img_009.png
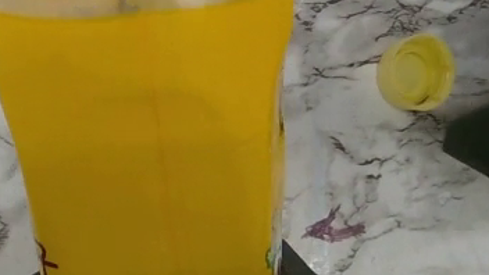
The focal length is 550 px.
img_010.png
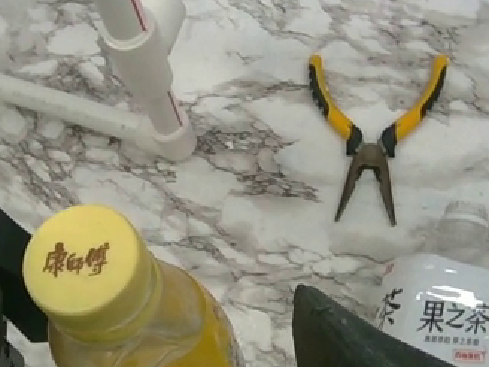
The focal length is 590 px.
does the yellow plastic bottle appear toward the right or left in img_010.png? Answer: Left
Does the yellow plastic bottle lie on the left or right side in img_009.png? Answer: Left
